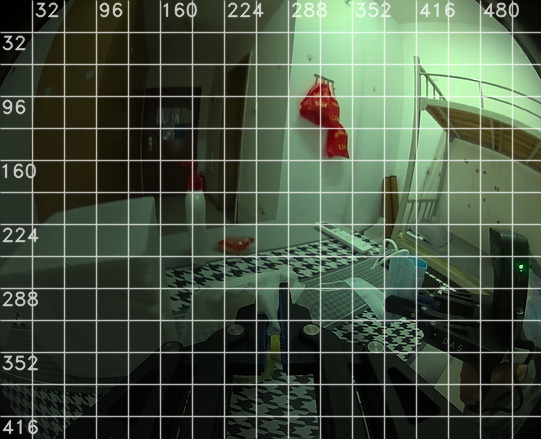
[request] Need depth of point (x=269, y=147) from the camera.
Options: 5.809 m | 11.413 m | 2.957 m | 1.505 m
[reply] 1.505 m
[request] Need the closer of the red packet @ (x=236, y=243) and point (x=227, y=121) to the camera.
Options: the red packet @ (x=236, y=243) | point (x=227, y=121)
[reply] the red packet @ (x=236, y=243)
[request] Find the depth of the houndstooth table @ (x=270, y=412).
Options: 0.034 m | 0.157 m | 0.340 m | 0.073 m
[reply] 0.157 m
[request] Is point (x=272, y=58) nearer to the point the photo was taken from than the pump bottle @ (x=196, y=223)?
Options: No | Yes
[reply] No
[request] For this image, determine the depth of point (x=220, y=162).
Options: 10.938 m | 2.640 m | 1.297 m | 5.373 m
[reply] 2.640 m
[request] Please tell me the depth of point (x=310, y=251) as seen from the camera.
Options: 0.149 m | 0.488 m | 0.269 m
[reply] 0.488 m
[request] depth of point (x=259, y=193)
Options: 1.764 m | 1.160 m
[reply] 1.764 m
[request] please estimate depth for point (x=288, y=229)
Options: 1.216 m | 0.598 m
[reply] 0.598 m
